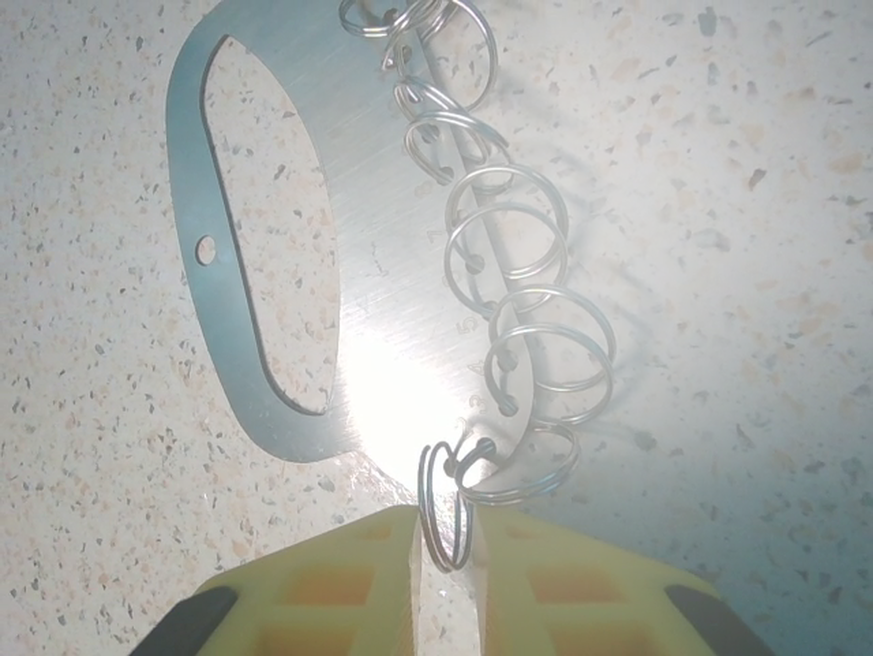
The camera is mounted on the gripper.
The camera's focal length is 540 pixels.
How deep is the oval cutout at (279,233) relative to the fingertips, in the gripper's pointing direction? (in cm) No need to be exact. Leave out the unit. 6
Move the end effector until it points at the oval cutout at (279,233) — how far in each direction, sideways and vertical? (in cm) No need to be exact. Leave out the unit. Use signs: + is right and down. [-4, -4]
